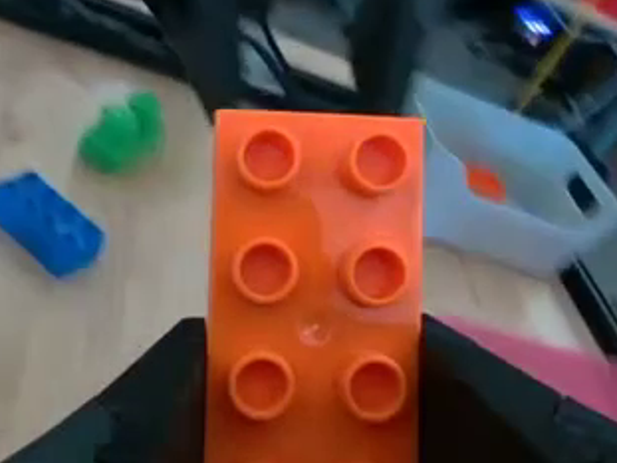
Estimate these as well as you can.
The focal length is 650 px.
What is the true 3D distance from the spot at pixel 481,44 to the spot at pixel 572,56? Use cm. About 49.3 cm
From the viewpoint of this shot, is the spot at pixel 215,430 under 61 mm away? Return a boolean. False
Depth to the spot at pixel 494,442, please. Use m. About 0.073 m
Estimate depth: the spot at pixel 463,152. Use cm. About 61.6 cm
